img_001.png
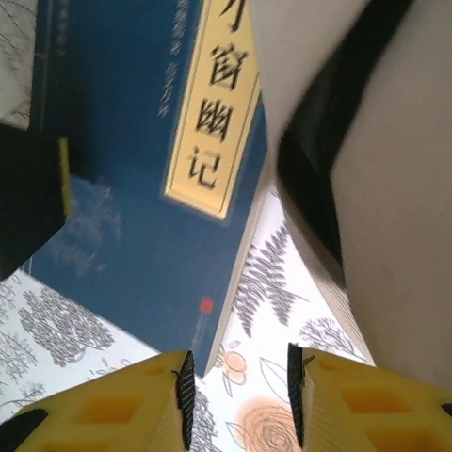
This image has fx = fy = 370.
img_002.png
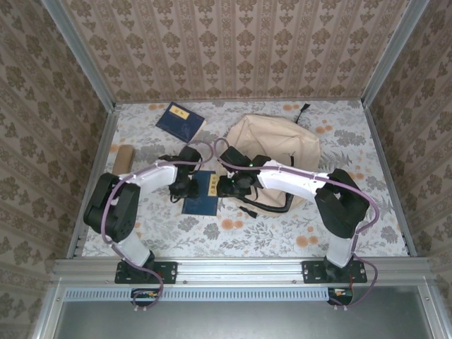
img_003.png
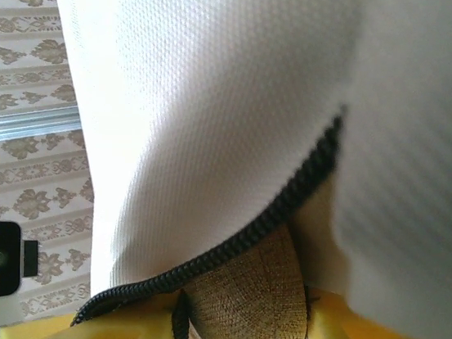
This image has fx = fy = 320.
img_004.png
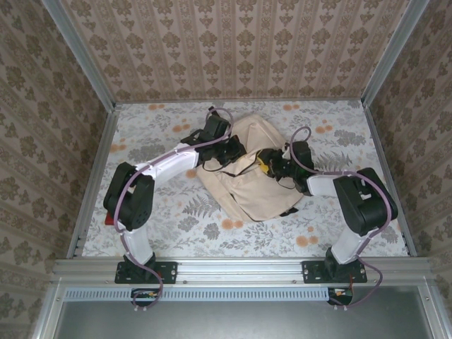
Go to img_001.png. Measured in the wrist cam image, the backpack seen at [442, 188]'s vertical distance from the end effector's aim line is 1.7 in up.
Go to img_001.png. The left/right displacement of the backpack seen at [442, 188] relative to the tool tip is 1.8 in right.
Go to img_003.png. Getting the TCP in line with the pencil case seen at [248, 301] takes 0.0 in right and 0.5 in up.
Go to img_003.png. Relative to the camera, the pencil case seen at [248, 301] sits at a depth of 3.0 in.
